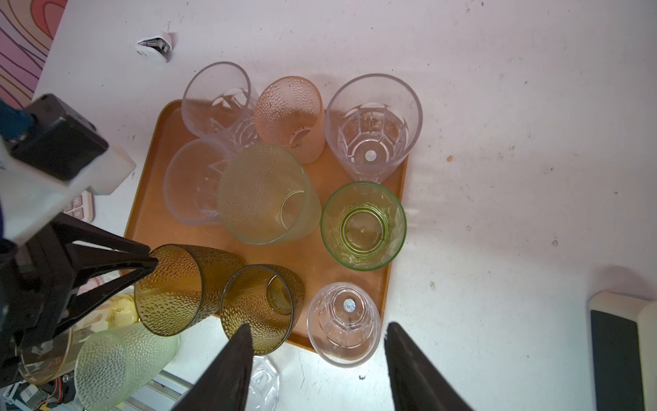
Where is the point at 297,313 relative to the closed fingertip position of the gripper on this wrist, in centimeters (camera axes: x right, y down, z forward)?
(-1.5, 4.5, 12.0)

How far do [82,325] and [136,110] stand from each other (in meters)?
0.32

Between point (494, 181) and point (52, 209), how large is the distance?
36.9 centimetres

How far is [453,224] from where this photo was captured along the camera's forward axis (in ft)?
0.84

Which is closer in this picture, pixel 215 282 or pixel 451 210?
pixel 215 282

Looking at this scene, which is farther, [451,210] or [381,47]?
[381,47]

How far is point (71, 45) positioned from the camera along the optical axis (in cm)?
47.6

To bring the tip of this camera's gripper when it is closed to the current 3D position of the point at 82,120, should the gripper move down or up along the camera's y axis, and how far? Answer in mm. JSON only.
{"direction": "up", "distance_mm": 97}

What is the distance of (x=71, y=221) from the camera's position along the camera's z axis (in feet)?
0.57

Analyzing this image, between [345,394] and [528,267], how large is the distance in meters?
0.23

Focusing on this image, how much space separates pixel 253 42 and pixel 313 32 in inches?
3.86

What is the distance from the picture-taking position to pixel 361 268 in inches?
7.66

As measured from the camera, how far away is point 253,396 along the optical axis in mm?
275

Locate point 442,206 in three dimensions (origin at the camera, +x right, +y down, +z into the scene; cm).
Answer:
(14.5, 0.3, 26.0)

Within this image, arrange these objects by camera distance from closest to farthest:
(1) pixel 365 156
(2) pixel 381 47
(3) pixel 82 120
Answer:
(3) pixel 82 120
(1) pixel 365 156
(2) pixel 381 47

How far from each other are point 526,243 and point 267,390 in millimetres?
324

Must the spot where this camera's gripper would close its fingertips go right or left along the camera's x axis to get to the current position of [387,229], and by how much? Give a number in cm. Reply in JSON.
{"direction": "right", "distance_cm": 8.4}

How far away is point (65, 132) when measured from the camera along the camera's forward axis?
0.399 ft

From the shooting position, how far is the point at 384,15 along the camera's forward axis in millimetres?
317

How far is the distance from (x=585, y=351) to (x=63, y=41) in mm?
942

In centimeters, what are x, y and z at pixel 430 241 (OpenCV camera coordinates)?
(13.1, 3.9, 25.7)

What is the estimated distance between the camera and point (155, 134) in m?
0.36

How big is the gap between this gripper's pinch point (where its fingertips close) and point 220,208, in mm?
134

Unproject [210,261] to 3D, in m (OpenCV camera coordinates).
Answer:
(-0.101, 0.052, 0.225)

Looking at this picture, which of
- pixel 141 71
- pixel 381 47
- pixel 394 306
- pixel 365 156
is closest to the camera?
pixel 394 306

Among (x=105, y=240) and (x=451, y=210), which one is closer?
(x=105, y=240)

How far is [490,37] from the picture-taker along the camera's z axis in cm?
27.9
